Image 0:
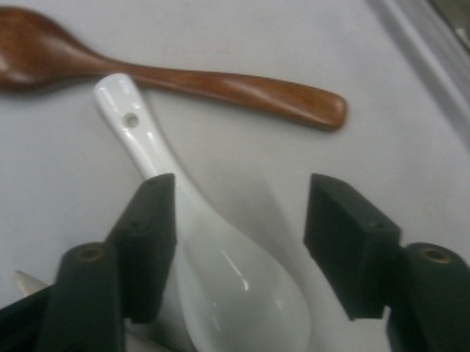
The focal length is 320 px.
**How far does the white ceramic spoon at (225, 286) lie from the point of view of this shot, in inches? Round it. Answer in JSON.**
{"estimate_in": 4}

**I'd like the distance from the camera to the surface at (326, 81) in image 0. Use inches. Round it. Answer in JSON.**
{"estimate_in": 6}

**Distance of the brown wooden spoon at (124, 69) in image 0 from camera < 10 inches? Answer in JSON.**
{"estimate": true}

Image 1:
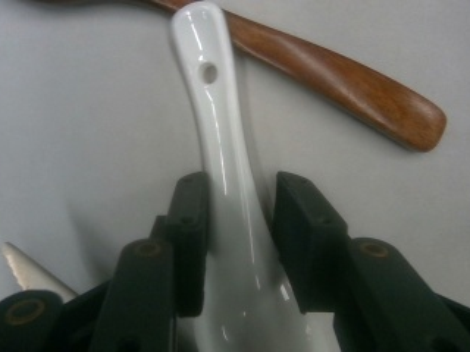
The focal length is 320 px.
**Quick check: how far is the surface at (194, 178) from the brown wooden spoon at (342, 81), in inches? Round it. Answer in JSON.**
{"estimate_in": 2}

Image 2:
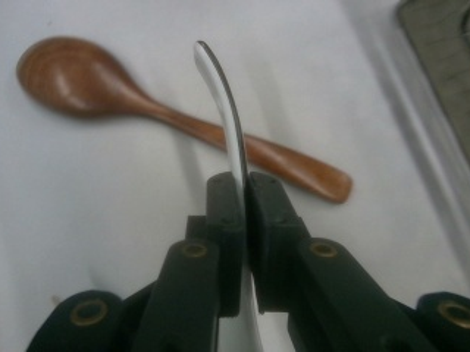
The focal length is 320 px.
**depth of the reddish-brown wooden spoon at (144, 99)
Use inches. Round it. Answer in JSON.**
{"estimate_in": 6}

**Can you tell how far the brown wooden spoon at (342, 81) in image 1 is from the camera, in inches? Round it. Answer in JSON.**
{"estimate_in": 4}

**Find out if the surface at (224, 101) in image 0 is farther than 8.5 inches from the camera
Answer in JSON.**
{"estimate": false}

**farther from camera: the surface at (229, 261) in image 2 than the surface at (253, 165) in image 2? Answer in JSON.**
{"estimate": false}

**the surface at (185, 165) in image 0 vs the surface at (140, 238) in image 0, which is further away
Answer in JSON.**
{"estimate": "surface at (185, 165) in image 0"}

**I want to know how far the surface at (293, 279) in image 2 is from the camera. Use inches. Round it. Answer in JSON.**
{"estimate_in": 3}

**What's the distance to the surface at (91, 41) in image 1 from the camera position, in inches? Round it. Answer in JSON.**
{"estimate_in": 4}

